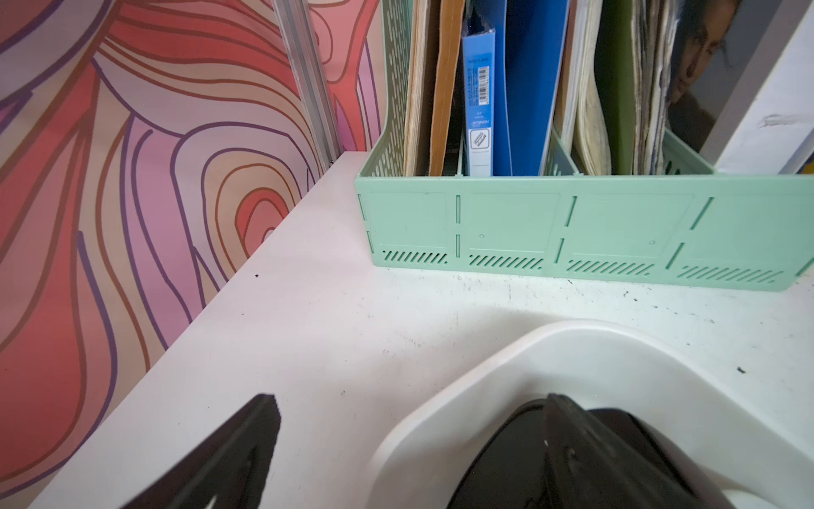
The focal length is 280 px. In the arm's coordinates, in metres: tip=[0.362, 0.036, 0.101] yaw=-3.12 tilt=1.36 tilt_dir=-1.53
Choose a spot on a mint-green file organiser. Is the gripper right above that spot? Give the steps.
Mint-green file organiser: at (696, 227)
Where the gripper would land: (424, 492)
Gap right in the picture ≈ 0.193 m
Gap up in the picture ≈ 0.116 m
Picture right, in the arm's axes = (cos(yaw), sin(yaw)) = (cos(-3.12), sin(-3.12)) = (-1.000, -0.022)
Picture up, in the arm's axes = (-sin(yaw), cos(yaw)) = (0.022, -1.000)
Move = gap right × picture right + gap up × picture up = 0.193 × (-1.000, -0.022) + 0.116 × (0.022, -1.000) = (-0.190, -0.120) m
New position = tip + move = (0.362, 0.036) + (-0.190, -0.120) = (0.172, -0.084) m
Length of the move = √((-0.190)² + (-0.120)²) = 0.225 m
Lined up (within 0.02 m)? 0.225 ≥ 0.02, so no
